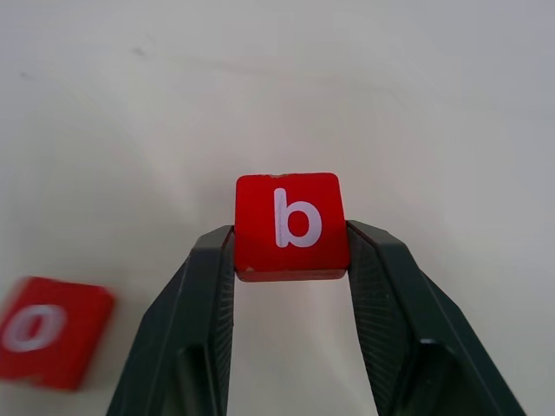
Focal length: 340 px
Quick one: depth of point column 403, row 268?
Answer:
6.9 centimeters.
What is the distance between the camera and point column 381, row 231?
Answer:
8.8 centimeters.
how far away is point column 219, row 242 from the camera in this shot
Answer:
8.2 centimeters.
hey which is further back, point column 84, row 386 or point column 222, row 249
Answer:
Point column 84, row 386.
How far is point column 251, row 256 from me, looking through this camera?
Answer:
9.3 centimeters.
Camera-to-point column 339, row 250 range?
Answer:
9.4 centimeters.
